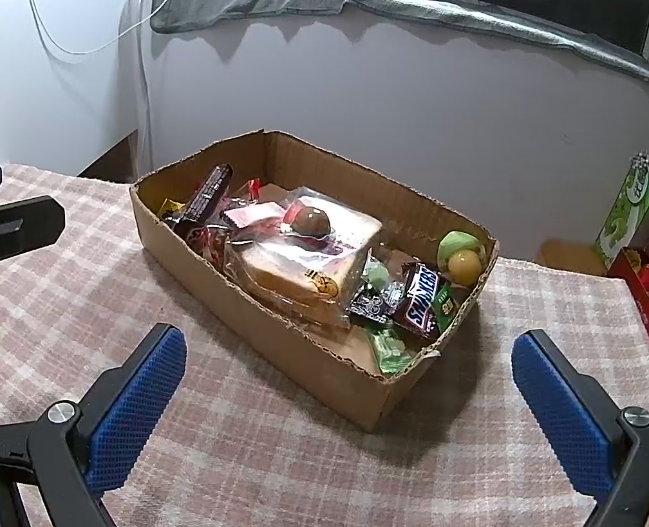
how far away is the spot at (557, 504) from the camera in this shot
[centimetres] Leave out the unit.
18.1
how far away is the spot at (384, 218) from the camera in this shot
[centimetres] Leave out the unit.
34.9
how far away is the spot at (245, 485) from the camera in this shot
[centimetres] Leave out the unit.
19.7
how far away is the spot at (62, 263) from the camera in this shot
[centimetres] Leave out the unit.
30.6
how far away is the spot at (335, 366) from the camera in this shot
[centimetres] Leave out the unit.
20.0
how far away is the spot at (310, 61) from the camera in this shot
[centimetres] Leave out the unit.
66.3
